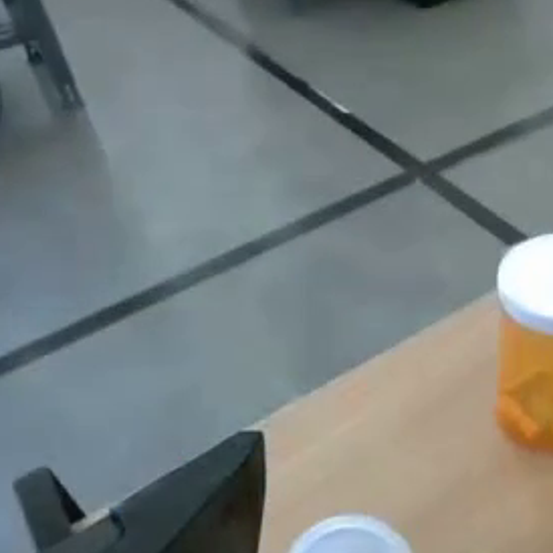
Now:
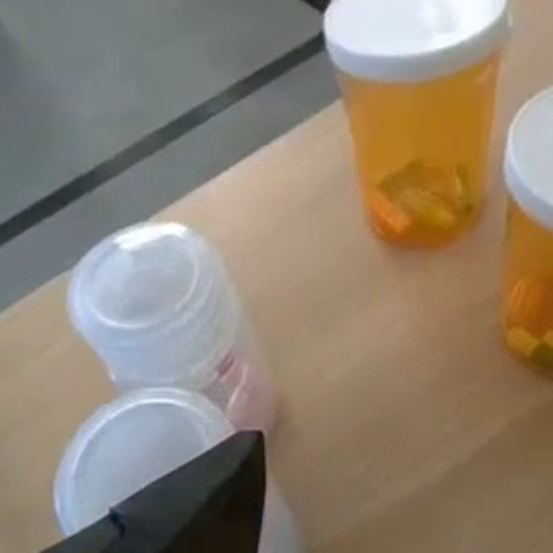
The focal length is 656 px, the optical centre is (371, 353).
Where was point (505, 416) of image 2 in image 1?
out of view
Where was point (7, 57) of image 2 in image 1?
[102, 175]
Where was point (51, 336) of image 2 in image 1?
hidden
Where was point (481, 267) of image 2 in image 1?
out of view
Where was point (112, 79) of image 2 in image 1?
[193, 203]
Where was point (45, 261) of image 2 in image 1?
[108, 363]
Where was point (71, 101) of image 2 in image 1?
[154, 219]
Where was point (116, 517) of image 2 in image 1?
on the gripper
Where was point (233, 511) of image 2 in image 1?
on the gripper
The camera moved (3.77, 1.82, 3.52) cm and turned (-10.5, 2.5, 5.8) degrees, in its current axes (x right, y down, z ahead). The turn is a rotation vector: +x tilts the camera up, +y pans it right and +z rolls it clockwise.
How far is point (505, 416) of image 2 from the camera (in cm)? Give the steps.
Match in image 1: out of view, so can't triangulate
Estimated depth ≈ 17.4 cm
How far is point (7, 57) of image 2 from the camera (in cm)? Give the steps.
Match in image 1: (102, 175)
Lens distortion: too large to triangulate
Estimated depth ≈ 201.0 cm
